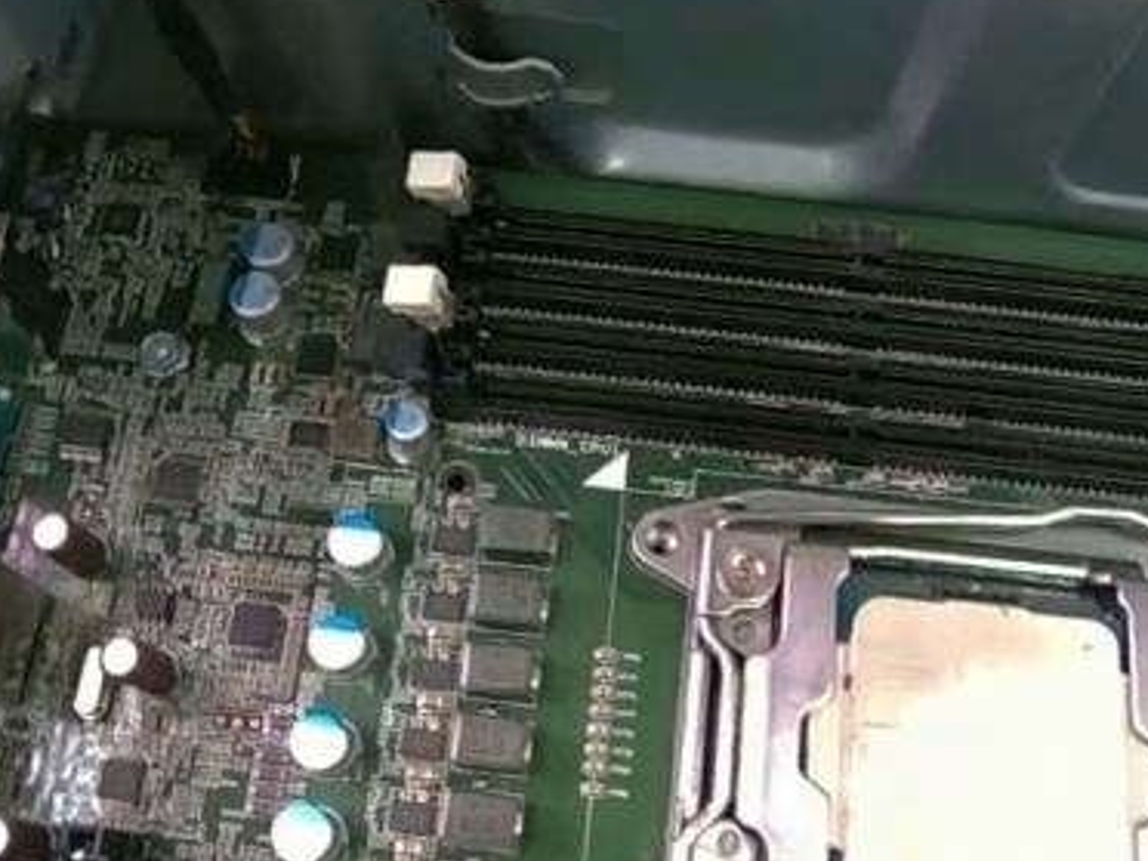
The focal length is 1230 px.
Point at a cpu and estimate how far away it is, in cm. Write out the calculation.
Position in the image: (976, 769)
Edge pixels: (807, 739), (1140, 786)
Size in the image = √((1140 - 807)² + (786 - 739)²) = 336 px
Physical size ≈ 4.7 cm
Depth = focal length × physical size / size in the image = 1230 × 4.7 / 336 = 17.2 cm
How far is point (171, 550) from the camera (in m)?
0.187
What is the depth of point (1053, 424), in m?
0.195
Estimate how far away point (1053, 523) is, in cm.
18.9
